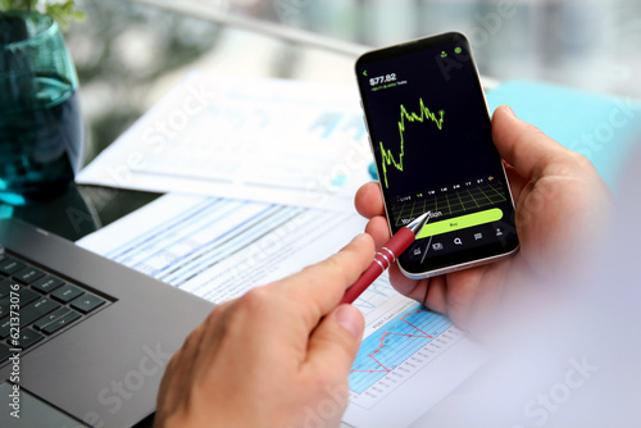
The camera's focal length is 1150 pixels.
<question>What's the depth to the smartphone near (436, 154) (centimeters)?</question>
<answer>73.1 cm</answer>
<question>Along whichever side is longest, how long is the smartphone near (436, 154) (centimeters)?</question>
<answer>14.7 cm</answer>
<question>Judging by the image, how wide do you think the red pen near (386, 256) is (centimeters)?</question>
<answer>1.0 cm</answer>
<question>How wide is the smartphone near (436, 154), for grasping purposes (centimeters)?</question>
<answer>7.6 cm</answer>
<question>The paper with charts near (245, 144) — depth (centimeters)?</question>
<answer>93.2 cm</answer>
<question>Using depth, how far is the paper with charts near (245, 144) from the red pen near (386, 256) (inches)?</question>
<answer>11.8 in</answer>
